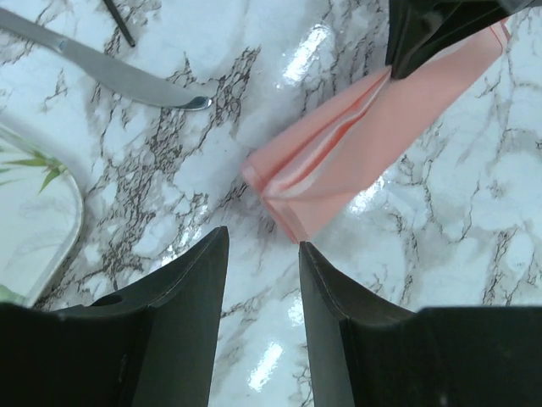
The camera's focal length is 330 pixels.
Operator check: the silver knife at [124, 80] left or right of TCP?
left
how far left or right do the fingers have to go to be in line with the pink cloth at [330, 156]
right 4.3 cm
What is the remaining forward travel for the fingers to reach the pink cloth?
7.7 cm
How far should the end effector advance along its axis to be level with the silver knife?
15.2 cm
